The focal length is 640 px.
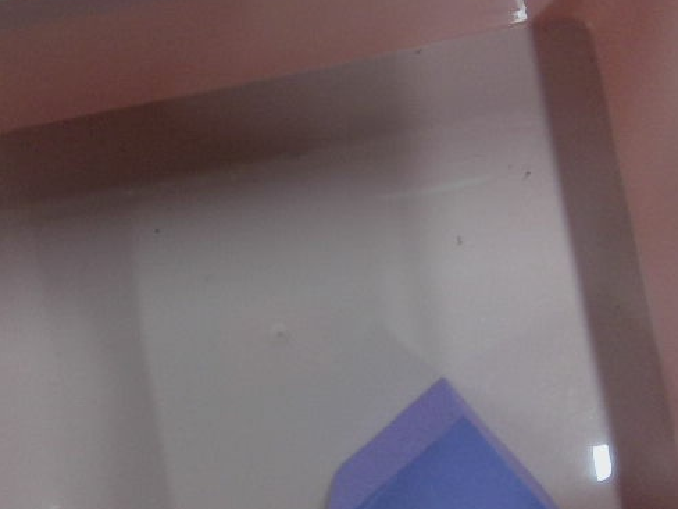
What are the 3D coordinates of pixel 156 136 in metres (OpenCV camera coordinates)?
(-0.081, -0.052, 0.281)

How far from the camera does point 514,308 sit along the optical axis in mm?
270

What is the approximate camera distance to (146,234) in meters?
0.279

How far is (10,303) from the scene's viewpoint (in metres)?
0.282

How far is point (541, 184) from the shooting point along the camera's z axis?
27.1cm

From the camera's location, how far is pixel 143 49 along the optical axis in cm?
23.2

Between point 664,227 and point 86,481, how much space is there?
0.258m

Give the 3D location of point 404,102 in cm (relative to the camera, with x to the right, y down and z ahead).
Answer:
(2.8, -6.5, 27.5)

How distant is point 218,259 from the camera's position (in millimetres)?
277

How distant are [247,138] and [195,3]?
7.9 centimetres

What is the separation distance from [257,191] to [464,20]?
0.111 m

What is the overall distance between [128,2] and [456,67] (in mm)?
139

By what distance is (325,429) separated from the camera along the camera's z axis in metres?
0.273

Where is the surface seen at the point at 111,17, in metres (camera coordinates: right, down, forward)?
(-0.075, -0.078, 0.206)

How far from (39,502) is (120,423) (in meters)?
0.050

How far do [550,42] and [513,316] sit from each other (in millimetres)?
116

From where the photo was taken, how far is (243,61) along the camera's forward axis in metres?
0.259

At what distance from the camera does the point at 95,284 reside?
280 mm
